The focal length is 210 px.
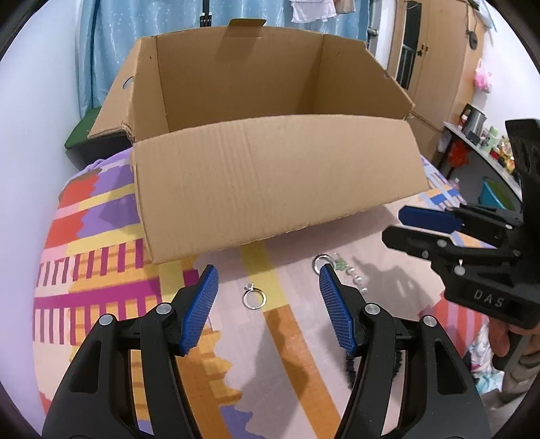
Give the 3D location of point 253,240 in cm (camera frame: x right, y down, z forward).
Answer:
(-0.9, 1.4, 14.7)

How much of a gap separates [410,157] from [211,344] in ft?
0.933

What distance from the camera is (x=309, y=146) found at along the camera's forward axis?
6.27 inches

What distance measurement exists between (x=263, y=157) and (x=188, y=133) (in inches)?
2.35

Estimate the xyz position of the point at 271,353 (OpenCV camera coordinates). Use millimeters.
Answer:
(4, 112, 149)

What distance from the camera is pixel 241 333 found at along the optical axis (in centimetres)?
16.0

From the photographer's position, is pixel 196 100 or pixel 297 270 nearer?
pixel 297 270

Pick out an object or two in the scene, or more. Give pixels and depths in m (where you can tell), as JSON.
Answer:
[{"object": "silver ring", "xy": [255, 299]}, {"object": "blue curtain", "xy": [111, 41]}, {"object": "colourful bedspread", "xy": [101, 270], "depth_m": 0.181}, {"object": "open cardboard box", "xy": [270, 179], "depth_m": 0.150}]

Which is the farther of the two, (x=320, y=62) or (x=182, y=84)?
(x=320, y=62)

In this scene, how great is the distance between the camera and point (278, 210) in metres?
0.151

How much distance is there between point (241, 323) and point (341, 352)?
0.307 ft

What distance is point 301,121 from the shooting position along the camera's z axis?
159mm

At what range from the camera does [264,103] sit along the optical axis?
0.360 metres

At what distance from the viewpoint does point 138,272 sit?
18.7 cm

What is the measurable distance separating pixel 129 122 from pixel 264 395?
9.45 inches

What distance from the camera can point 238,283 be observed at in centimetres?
19.0

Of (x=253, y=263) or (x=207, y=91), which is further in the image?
(x=207, y=91)

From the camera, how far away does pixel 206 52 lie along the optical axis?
0.814ft
